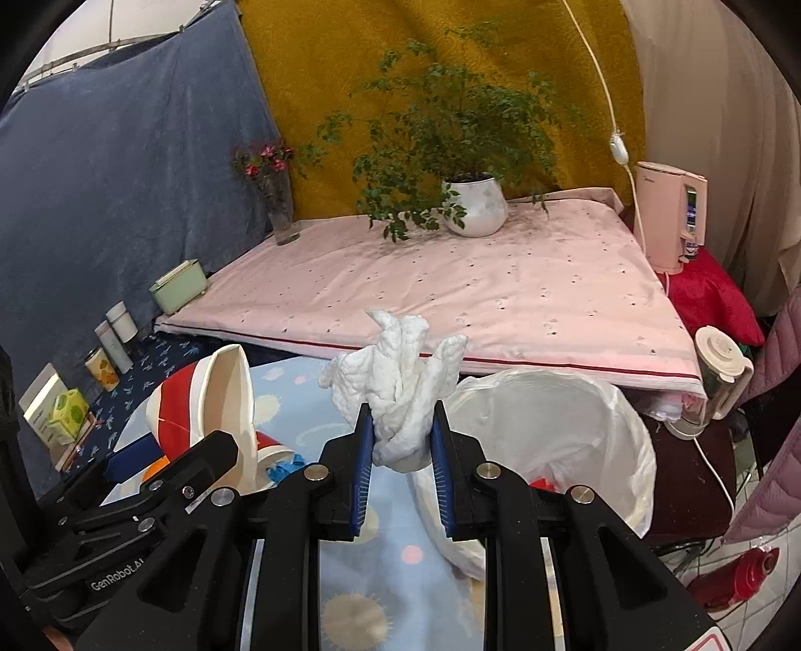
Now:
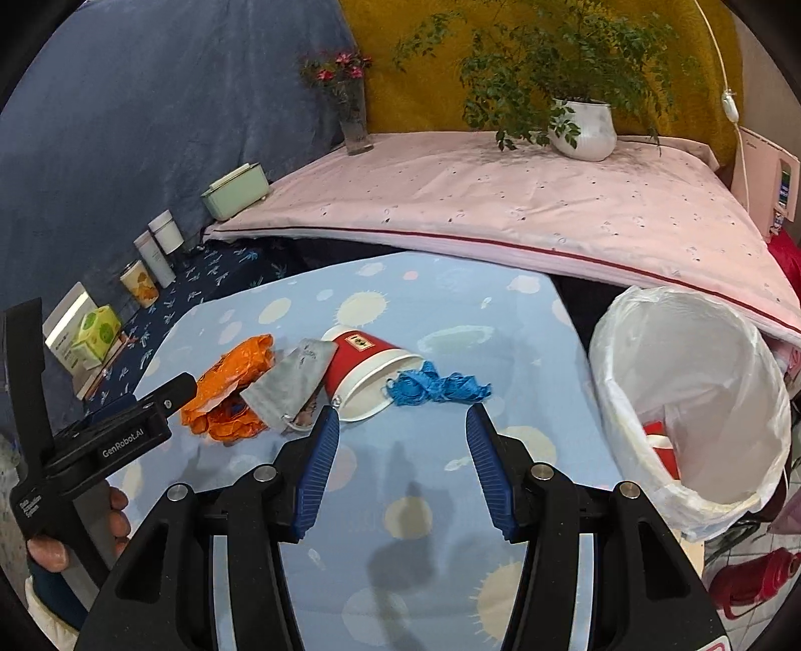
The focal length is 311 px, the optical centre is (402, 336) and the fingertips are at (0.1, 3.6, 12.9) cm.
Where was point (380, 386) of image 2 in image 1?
[264, 472]
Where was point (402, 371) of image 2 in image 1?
[277, 462]
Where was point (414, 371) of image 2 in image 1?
[285, 462]
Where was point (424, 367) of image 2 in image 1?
[294, 458]
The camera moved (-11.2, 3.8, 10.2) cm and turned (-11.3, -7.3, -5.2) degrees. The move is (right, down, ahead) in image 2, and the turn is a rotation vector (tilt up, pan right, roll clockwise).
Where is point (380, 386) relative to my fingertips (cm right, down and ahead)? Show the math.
In image 1: (264, 472)
Lens distortion: too large to triangulate
Estimated depth ≈ 25.3 cm
Right of the camera = (x - centre x) × depth / focal length = (380 - 402) × 25.3 / 311 = -1.8 cm
Down from the camera = (y - centre y) × depth / focal length = (386 - 336) × 25.3 / 311 = 4.1 cm
Offset = (right, down, depth) - fingertips = (-1.8, 4.1, 25.3) - (0.1, 3.6, 12.9) = (-1.9, 0.5, 12.4) cm
If I closed now, would that point be between the fingertips? no
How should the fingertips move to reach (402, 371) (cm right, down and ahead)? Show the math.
In image 1: (277, 462)
Lens distortion: too large to triangulate
Estimated depth ≈ 26.0 cm
Right of the camera = (x - centre x) × depth / focal length = (402 - 402) × 26.0 / 311 = 0.0 cm
Down from the camera = (y - centre y) × depth / focal length = (371 - 336) × 26.0 / 311 = 2.9 cm
Offset = (right, down, depth) - fingertips = (0.0, 2.9, 26.0) - (0.1, 3.6, 12.9) = (-0.1, -0.7, 13.1) cm
If I closed now, would that point be between the fingertips? no
